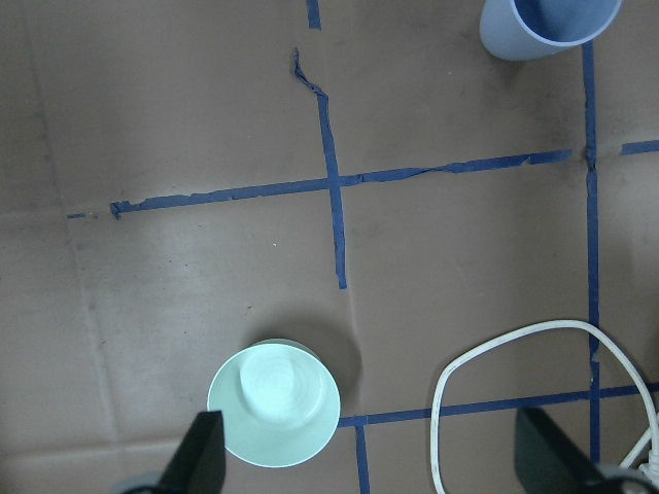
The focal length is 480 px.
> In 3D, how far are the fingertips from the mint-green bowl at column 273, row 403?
About 334 millimeters.
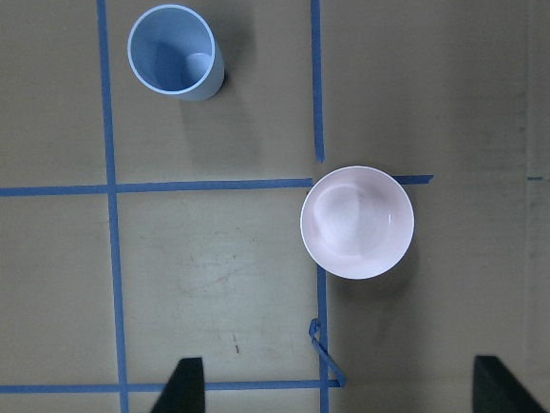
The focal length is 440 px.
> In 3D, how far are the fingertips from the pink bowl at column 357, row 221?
About 352 millimeters.
